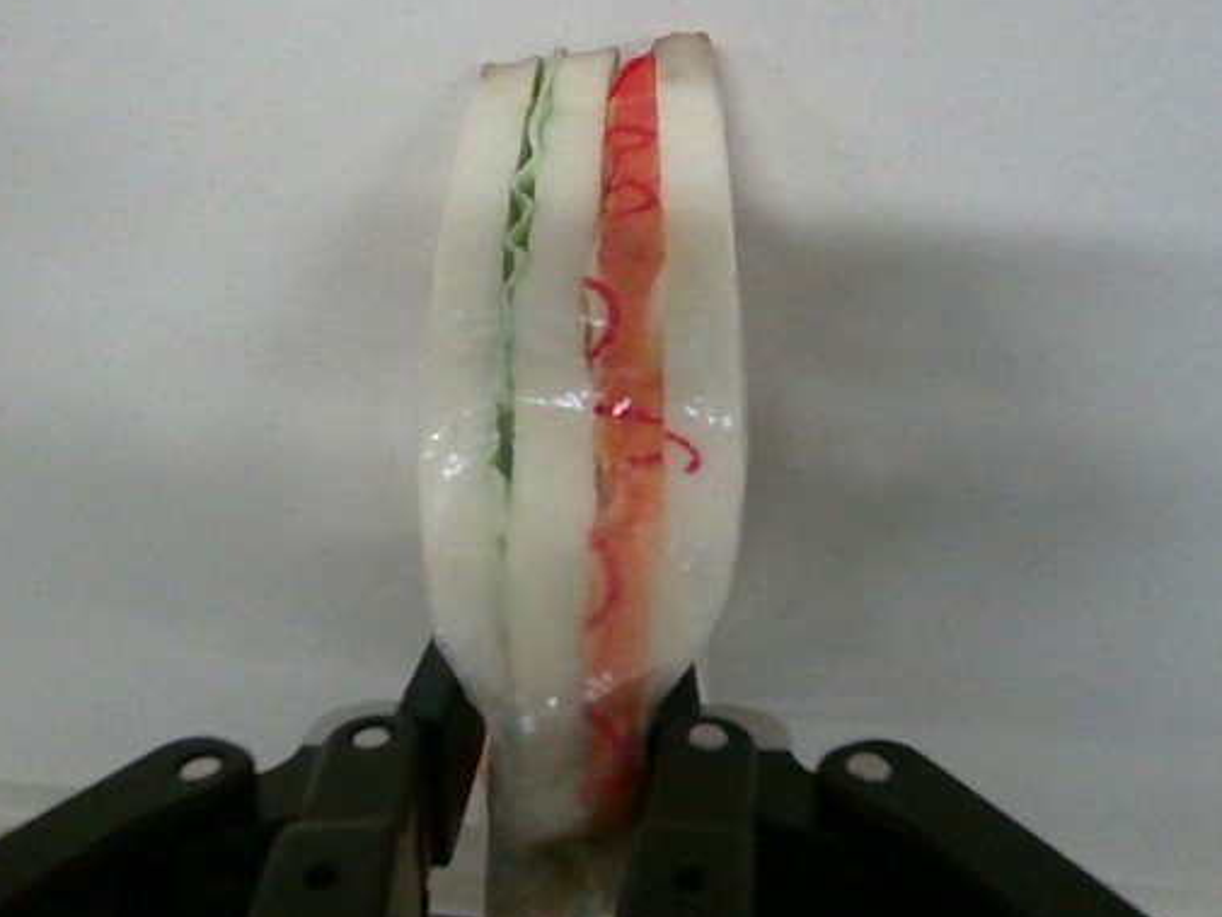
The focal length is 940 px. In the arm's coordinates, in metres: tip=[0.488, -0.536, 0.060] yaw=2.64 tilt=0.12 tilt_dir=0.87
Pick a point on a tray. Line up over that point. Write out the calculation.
Tray: at (1063, 47)
Going straight down, the gripper lands at: (568, 661)
Offset right in the picture ≈ 0.095 m
Offset up in the picture ≈ 0.103 m
Picture right, in the arm's axes = (cos(yaw), sin(yaw)) = (cos(2.64), sin(2.64)) = (-0.877, 0.481)
Picture up, in the arm's axes = (-sin(yaw), cos(yaw)) = (-0.481, -0.877)
Move = offset right × picture right + offset up × picture up = 0.095 × (-0.877, 0.481) + 0.103 × (-0.481, -0.877) = (-0.133, -0.045) m
Target = tip + move = (0.488, -0.536) + (-0.133, -0.045) = (0.355, -0.581) m
Length of the move = √((-0.133)² + (-0.045)²) = 0.140 m
Lined up before moving (within 0.02 m)? 0.140 ≥ 0.02, so no
